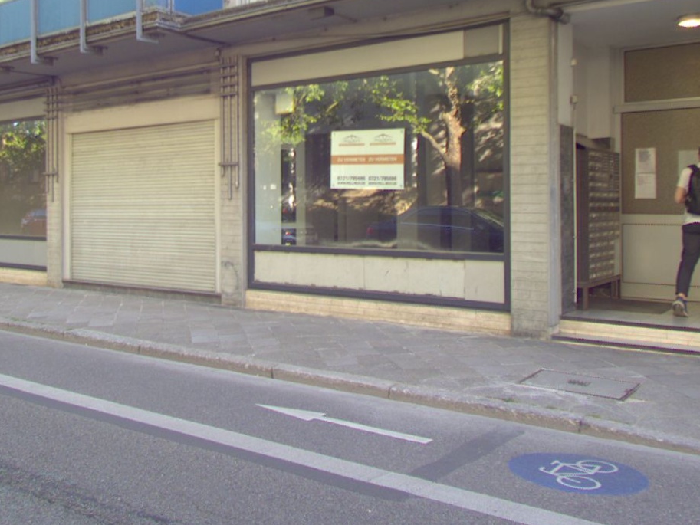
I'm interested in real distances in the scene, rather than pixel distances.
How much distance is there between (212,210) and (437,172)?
5927mm

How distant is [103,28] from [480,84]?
503cm

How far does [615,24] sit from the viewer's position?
9054 mm

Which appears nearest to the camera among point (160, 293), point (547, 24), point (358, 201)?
point (547, 24)

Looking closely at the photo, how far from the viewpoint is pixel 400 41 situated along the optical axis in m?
9.04

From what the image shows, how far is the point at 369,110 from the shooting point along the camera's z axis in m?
16.0

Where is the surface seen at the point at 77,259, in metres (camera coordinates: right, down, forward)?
(-4.54, -0.02, 12.32)

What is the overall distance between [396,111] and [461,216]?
319 centimetres

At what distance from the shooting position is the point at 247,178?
1029 centimetres

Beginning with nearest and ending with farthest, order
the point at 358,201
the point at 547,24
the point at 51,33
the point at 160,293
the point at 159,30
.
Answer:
the point at 547,24
the point at 159,30
the point at 51,33
the point at 160,293
the point at 358,201

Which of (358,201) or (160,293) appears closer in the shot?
(160,293)

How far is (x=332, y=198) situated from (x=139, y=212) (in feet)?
28.7

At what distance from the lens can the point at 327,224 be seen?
64.2 feet

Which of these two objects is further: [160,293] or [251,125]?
[160,293]

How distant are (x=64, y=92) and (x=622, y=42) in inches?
331

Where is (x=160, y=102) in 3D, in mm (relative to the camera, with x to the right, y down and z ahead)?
(-2808, -2319, 11033)

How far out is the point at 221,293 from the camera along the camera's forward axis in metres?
10.6

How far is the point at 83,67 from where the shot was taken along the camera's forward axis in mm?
11470

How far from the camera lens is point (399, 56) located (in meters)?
9.07

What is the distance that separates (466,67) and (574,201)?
6.12 feet

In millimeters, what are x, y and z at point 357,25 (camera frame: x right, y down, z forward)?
(90, -2765, 9179)

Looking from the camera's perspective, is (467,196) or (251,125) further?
(467,196)

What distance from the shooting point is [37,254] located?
42.3ft
